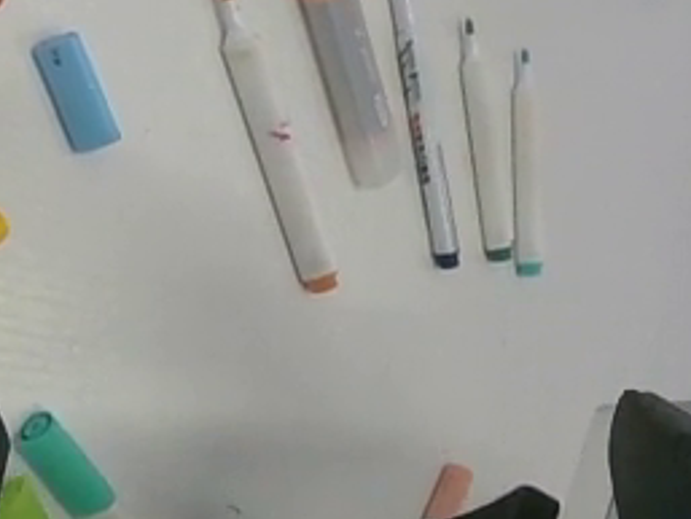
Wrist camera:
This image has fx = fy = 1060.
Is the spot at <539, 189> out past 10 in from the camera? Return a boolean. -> true
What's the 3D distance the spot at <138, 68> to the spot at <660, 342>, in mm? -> about 509 mm
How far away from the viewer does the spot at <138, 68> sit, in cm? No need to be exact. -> about 31 cm
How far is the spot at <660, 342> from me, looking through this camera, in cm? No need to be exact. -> about 72 cm
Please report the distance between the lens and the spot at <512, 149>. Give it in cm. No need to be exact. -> about 52 cm
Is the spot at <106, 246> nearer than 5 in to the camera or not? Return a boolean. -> false
